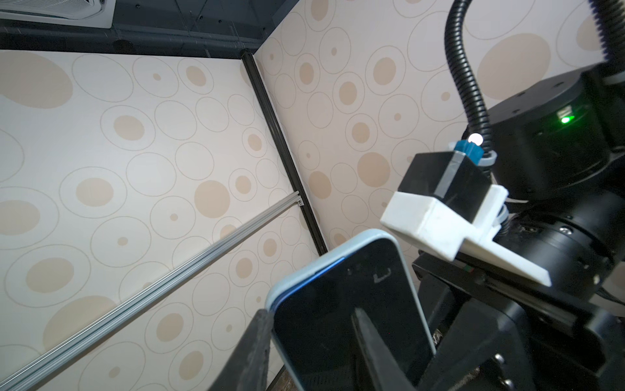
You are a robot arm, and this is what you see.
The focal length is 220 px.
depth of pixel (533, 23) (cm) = 40
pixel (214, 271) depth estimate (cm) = 63
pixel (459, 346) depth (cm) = 12
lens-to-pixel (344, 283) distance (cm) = 11
